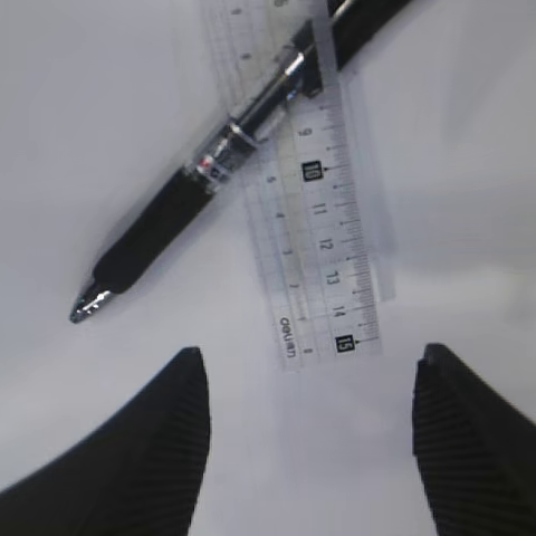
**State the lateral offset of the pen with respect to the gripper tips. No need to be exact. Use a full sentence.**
Compared with the fingertips, the pen sits off to the side by 3 cm to the left.

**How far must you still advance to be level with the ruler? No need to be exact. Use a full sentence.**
The fingertips would draw level with the ruler after a forward move of 4 cm.

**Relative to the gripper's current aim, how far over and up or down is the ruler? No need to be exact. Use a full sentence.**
Lining the jaws up with the ruler requires a translation of 0 cm to the left and 3 cm up.

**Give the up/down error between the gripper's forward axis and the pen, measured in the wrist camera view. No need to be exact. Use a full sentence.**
In the tool frame, the up-or-down offset from the tool line to the pen is 3 cm up.

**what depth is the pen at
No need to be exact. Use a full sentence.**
The range from the camera to the pen is 14 cm.

